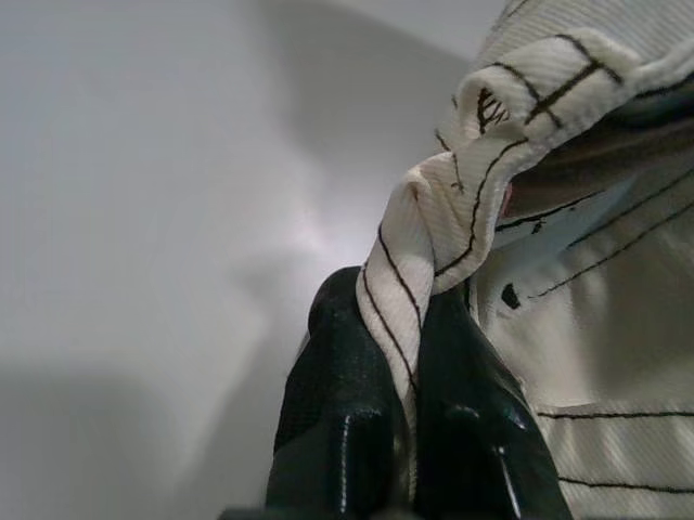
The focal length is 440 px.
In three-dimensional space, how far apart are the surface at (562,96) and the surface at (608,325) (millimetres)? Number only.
63
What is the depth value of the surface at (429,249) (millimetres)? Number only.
68
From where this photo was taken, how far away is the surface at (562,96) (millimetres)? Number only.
58
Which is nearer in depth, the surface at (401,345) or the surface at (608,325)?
surface at (401,345)
